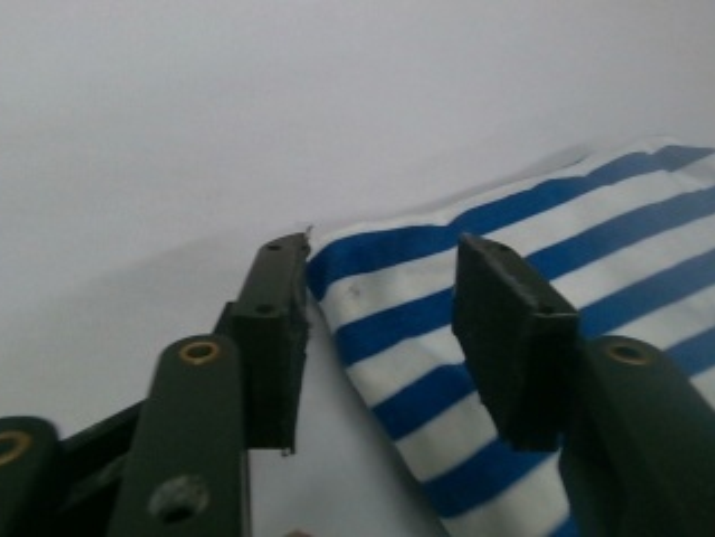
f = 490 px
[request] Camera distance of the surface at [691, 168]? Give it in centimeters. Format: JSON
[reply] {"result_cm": 20.5}
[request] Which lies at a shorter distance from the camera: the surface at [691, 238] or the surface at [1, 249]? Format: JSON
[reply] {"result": "surface at [1, 249]"}
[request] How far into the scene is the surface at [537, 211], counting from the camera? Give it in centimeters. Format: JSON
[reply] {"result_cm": 16.4}
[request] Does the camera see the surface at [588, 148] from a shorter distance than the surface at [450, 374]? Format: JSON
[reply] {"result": false}
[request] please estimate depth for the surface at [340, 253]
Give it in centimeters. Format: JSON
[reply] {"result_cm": 12.0}
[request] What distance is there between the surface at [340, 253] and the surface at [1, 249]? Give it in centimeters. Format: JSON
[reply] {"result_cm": 7.9}
